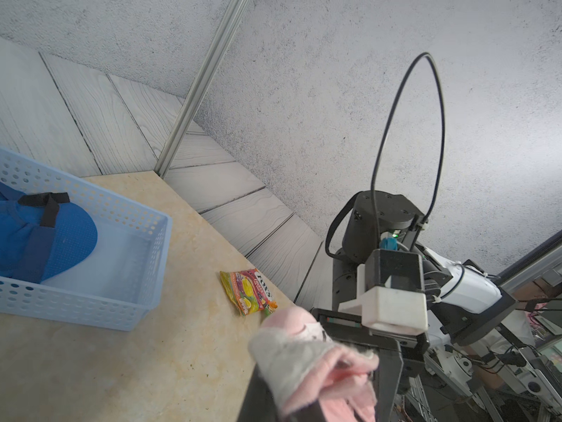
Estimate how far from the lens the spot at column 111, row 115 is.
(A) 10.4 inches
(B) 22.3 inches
(B) 22.3 inches
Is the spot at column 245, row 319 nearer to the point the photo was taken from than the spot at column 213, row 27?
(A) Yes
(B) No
(A) Yes
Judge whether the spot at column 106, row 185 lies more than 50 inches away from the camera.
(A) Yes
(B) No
(B) No
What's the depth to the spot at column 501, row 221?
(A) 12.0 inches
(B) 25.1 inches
(B) 25.1 inches
